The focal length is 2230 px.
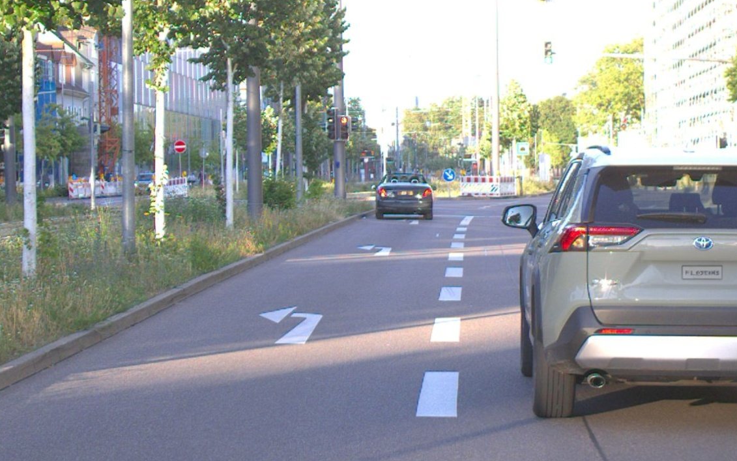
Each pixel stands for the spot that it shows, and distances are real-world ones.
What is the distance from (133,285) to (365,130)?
5594 centimetres

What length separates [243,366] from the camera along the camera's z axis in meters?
17.0

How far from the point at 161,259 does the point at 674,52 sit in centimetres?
5251

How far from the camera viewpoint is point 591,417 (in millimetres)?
12826

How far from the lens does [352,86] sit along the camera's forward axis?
63.4 meters

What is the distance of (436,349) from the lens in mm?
18426

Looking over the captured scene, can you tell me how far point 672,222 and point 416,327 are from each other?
28.5ft

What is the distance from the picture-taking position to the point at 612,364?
39.7ft

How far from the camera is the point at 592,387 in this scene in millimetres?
12624

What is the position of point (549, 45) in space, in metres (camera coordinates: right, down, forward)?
(6.33, -6.43, 78.49)

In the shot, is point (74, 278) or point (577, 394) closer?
point (577, 394)

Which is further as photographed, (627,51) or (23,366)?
(627,51)

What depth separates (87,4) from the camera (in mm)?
23193

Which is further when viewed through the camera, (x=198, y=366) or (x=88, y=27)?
(x=88, y=27)

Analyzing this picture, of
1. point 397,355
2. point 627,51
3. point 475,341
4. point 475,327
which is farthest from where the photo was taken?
point 627,51

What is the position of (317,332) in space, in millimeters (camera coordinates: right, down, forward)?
(-469, 919, 20252)

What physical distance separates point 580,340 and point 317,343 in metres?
6.91

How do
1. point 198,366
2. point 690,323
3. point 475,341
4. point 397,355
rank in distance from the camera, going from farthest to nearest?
point 475,341
point 397,355
point 198,366
point 690,323

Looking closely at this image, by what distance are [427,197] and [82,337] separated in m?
47.6

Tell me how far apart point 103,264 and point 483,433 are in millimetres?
11778

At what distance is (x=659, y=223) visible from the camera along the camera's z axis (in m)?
12.2

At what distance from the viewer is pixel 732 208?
12.8 m

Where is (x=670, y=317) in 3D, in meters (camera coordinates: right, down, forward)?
(1.64, 0.47, 12.14)
